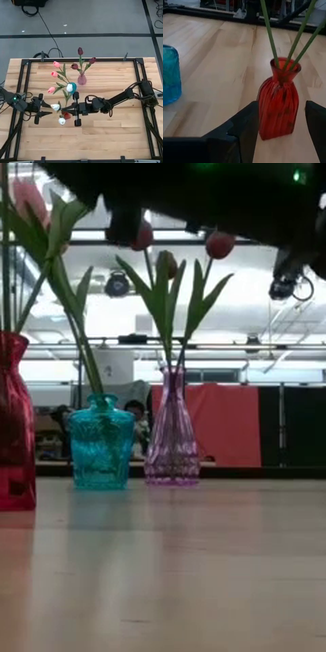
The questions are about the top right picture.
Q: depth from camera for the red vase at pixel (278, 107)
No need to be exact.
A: about 7 inches
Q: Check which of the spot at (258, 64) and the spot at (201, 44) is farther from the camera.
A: the spot at (201, 44)
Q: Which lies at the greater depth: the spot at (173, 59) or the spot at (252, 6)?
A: the spot at (252, 6)
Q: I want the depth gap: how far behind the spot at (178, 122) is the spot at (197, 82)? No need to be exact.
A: about 3 inches
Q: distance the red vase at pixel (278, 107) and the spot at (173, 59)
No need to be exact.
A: about 7 inches
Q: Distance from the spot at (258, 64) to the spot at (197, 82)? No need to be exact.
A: about 6 inches
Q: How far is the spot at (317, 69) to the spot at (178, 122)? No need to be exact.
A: about 13 inches
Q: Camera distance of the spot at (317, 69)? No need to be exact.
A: about 15 inches
